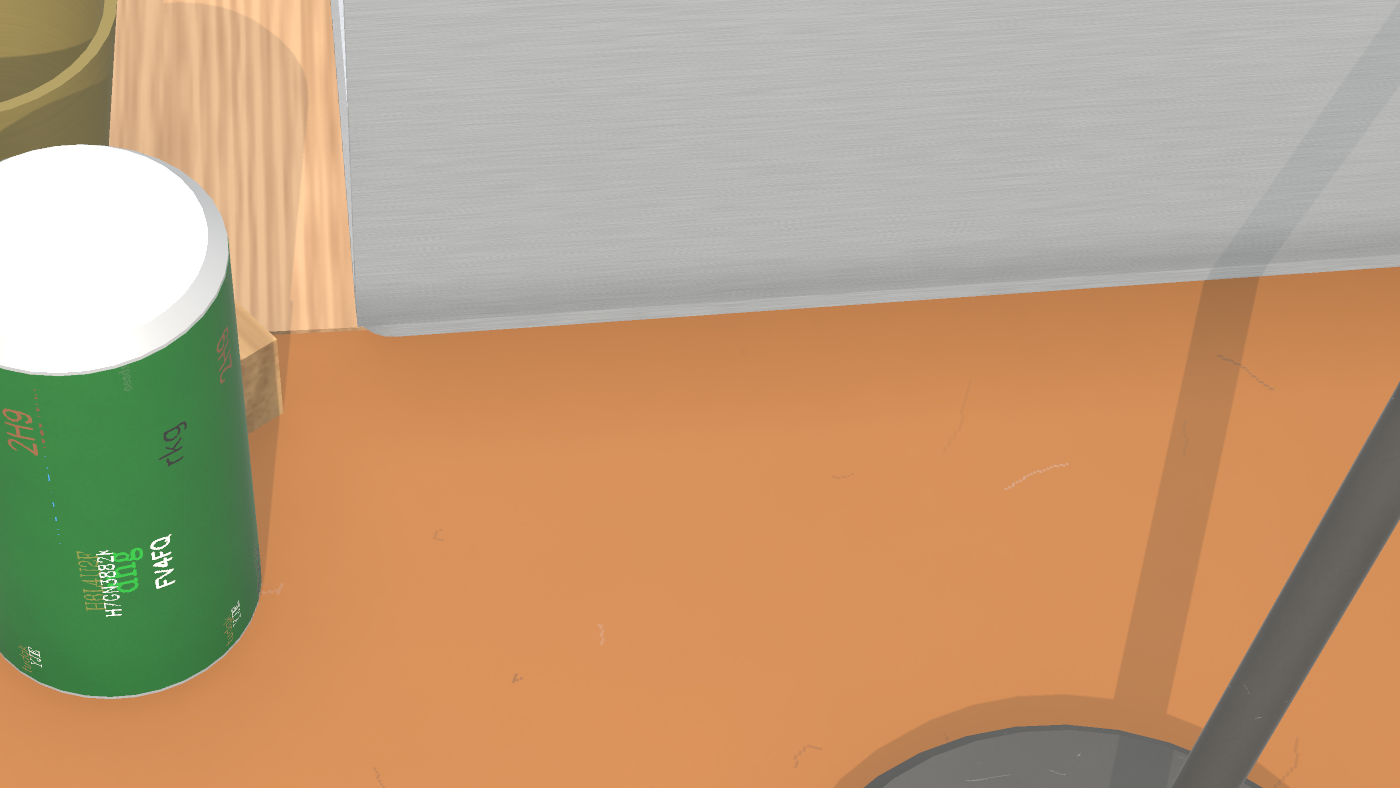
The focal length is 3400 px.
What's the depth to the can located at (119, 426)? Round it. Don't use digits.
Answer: Seventy-one centimetres
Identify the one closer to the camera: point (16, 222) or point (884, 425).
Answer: Point (16, 222)
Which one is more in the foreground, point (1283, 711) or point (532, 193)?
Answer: Point (1283, 711)
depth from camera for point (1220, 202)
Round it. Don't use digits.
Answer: Eighty-three centimetres
